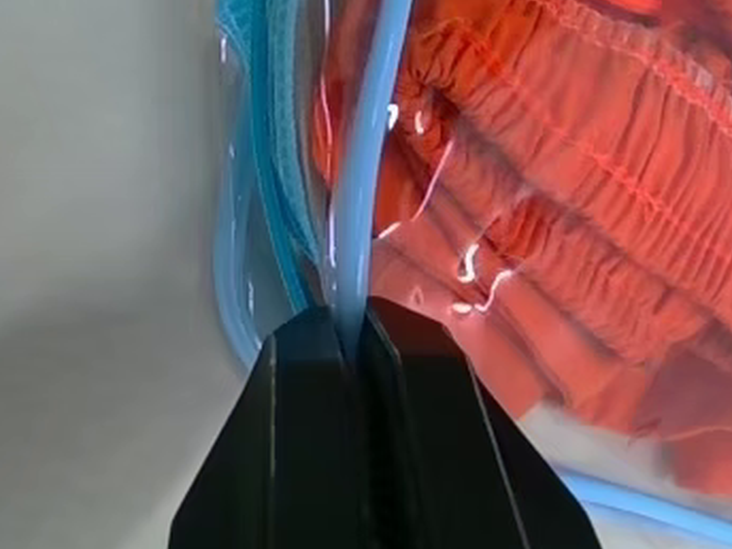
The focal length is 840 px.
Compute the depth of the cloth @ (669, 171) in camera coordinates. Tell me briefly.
The cloth @ (669, 171) lies at roughly 12.4 cm from the camera.

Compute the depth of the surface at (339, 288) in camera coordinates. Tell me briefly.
The surface at (339, 288) lies at roughly 8.9 cm from the camera.

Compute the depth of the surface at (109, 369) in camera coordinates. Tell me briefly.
The surface at (109, 369) lies at roughly 11.0 cm from the camera.

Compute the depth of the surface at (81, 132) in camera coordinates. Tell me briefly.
The surface at (81, 132) lies at roughly 10.8 cm from the camera.

